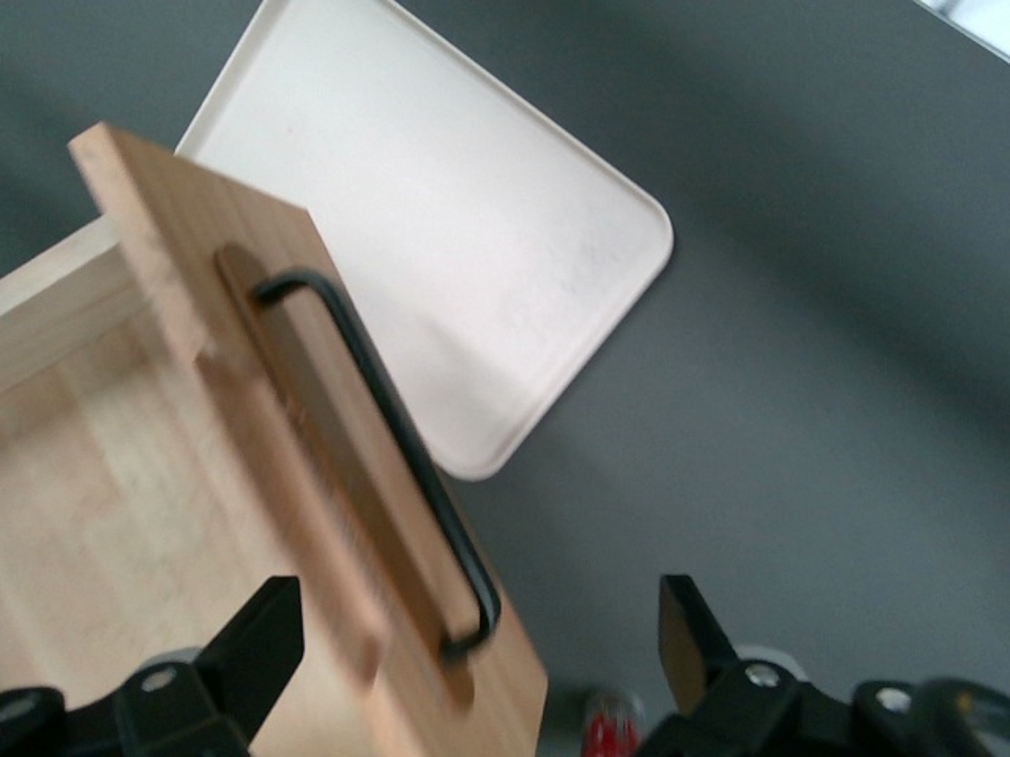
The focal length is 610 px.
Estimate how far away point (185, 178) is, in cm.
23.2
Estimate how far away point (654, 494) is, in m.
0.488
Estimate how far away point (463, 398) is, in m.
0.503
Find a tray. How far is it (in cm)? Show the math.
Location: (458, 238)
Endpoints: (222, 71), (586, 363)
Apparent size = √((586 - 222)² + (363 - 71)²) = 467 px
Physical size ≈ 38.2 cm
Depth = focal length · physical size / apparent size = 610 · 38.2 / 467 = 49.9 cm
